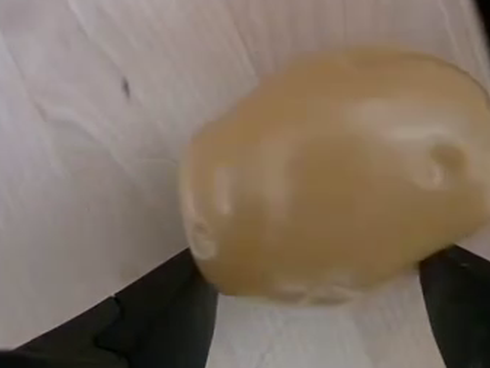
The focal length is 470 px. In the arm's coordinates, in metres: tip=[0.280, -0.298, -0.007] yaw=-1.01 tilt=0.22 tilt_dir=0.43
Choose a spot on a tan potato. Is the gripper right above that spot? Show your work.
Tan potato: at (349, 173)
Where the gripper would land: (308, 260)
Error right in the image ≈ 0.004 m
Error up in the image ≈ 0.022 m
Image right, in the arm's axes = (cos(yaw), sin(yaw)) = (cos(-1.01), sin(-1.01)) = (0.532, -0.847)
Image up, in the arm's axes = (-sin(yaw), cos(yaw)) = (0.847, 0.532)
Move = error right × image right + error up × image up = 0.004 × (0.532, -0.847) + 0.022 × (0.847, 0.532) = (0.021, 0.008) m
New position = tip + move = (0.280, -0.298) + (0.021, 0.008) = (0.301, -0.290) m
Length of the move = √(0.021² + 0.008²) = 0.022 m
Lined up (within 0.02 m)? 0.022 ≥ 0.02, so no
